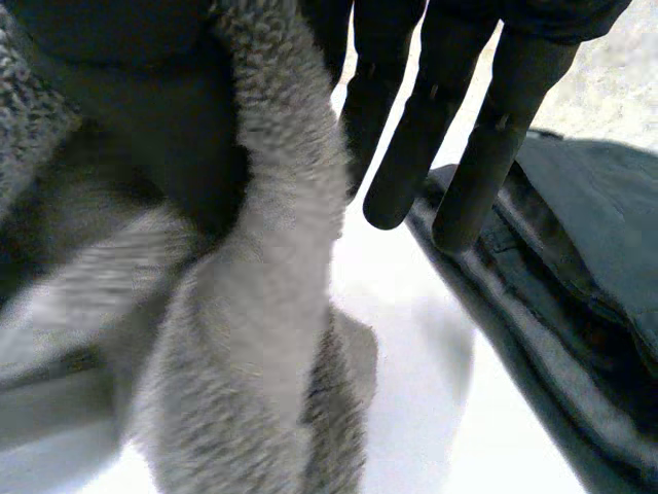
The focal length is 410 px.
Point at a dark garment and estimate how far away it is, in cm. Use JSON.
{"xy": [562, 334], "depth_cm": 17.9}
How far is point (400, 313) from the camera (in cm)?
20.5
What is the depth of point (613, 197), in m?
0.196
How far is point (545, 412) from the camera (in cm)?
16.8
